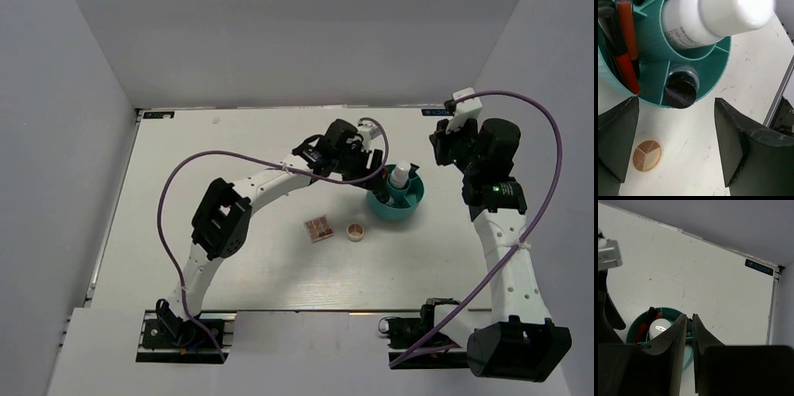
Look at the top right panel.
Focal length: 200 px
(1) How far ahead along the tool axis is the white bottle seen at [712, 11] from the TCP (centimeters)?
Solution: about 2 centimeters
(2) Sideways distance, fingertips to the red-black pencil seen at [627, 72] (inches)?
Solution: 2 inches to the left
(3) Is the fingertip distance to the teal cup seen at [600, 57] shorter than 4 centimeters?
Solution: nope
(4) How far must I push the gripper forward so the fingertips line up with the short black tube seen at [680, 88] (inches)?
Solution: about 1 inch
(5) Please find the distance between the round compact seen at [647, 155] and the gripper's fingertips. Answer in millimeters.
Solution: about 144 millimeters
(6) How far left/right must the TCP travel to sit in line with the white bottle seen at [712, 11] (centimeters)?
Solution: 2 centimeters to the right
